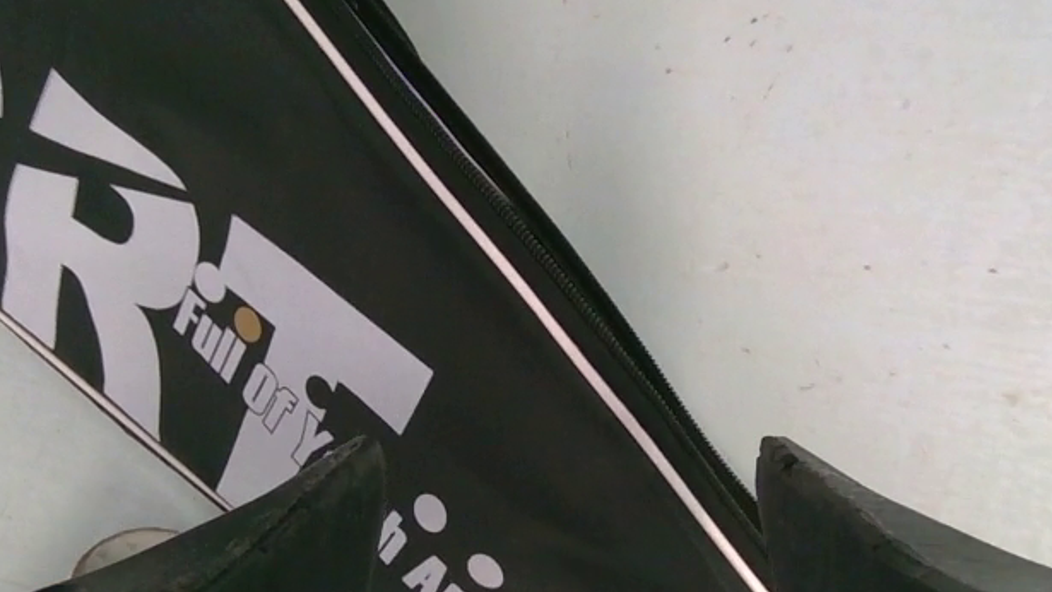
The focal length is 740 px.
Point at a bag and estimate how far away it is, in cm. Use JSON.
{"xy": [168, 148], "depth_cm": 22.9}
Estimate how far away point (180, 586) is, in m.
0.077
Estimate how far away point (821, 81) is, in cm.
20.9
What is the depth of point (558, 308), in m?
0.186
